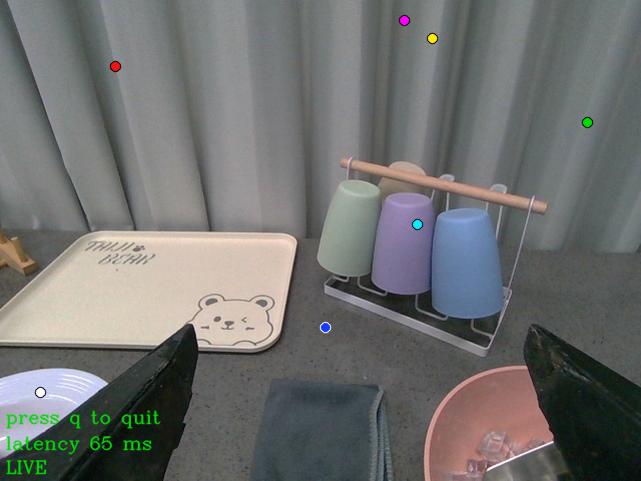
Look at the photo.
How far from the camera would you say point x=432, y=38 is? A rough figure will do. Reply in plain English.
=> Roughly 22 in.
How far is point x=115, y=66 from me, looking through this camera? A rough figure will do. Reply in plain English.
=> Maybe 22 in.
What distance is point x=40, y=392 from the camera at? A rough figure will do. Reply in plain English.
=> It's roughly 15 in from the lens.
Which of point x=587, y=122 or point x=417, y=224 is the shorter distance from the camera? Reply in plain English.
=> Point x=417, y=224 is nearer the lens.
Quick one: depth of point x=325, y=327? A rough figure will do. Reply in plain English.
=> Maybe 20 in.
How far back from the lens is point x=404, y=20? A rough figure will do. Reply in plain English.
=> That's 22 in.
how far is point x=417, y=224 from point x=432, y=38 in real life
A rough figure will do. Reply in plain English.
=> Somewhere around 11 in.
